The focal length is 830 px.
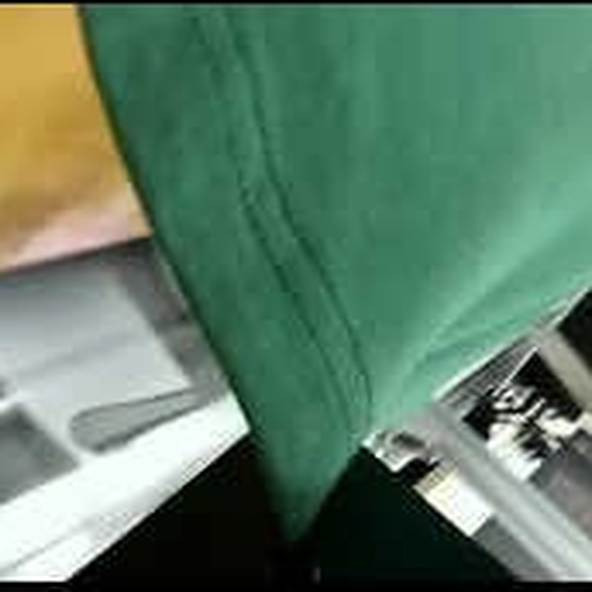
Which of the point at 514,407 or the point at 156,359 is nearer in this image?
the point at 156,359

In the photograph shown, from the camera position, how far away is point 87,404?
274 millimetres

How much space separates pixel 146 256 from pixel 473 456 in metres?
0.300

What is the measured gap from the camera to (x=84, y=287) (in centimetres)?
22.3

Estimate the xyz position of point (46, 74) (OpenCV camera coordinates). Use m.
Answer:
(-0.048, -0.043, 0.159)

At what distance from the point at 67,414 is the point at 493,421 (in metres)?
0.593

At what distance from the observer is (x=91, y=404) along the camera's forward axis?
275 mm

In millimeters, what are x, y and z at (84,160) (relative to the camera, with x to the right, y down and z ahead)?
(-47, -30, 184)

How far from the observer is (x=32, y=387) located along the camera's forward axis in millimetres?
242

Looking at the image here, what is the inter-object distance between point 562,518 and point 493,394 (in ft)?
0.990

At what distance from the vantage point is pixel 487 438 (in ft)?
2.643

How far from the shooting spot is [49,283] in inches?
8.31

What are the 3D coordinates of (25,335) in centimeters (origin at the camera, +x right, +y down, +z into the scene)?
(-7.2, 1.1, 22.1)

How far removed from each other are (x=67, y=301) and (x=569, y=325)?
2.022 ft

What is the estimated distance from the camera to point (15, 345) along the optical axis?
0.221m

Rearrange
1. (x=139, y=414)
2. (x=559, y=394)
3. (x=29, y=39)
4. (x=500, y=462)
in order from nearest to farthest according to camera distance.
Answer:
(x=29, y=39), (x=139, y=414), (x=500, y=462), (x=559, y=394)

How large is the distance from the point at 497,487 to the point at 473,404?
0.934ft

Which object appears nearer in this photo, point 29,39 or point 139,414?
point 29,39

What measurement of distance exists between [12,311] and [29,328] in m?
0.012

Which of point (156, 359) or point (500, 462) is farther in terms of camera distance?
point (500, 462)

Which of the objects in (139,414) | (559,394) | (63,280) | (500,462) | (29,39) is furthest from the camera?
(559,394)

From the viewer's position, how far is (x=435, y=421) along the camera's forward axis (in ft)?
1.598

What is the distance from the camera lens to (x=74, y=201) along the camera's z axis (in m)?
0.192
